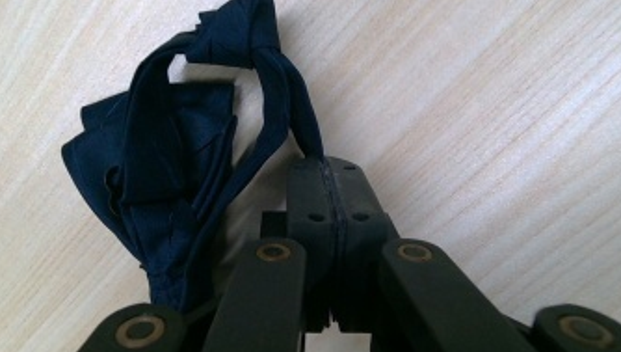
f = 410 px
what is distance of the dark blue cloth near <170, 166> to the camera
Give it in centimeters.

10.7 cm

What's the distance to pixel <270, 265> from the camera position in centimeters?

7.2 cm

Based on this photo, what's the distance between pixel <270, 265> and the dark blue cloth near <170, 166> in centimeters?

5.0 cm

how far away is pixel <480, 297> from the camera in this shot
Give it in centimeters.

6.5 cm

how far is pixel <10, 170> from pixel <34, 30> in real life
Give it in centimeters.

4.7 cm

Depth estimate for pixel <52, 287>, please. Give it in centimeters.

13.5 cm

